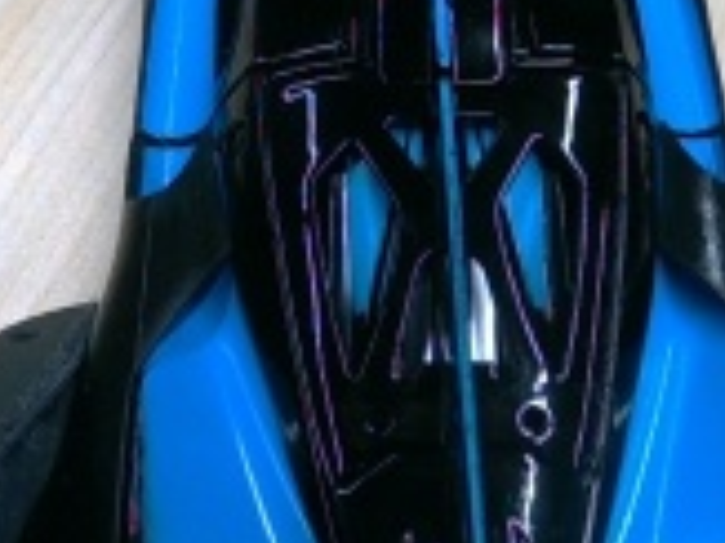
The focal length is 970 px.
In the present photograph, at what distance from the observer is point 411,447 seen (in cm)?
6.8

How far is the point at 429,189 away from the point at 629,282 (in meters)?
0.017

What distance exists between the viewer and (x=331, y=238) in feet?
0.247

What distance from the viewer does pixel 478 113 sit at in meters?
0.078

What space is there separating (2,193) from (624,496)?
0.089 m

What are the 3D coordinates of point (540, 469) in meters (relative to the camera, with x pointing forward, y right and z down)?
(0.068, 0.013, 0.014)

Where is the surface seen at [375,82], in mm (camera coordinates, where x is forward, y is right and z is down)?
(80, 1, -15)

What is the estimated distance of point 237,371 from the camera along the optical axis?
0.241ft

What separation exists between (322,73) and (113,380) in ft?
0.099

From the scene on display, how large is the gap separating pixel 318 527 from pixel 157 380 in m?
0.017

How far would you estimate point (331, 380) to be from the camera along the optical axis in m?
0.071

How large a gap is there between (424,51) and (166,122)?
0.025 metres

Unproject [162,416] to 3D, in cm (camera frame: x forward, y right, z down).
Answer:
(7.2, -1.5, 1.1)

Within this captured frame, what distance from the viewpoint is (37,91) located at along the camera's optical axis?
5.18 inches

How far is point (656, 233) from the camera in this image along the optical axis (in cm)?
7.8

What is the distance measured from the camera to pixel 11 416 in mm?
70

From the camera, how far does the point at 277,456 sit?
70mm

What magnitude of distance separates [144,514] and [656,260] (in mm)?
44
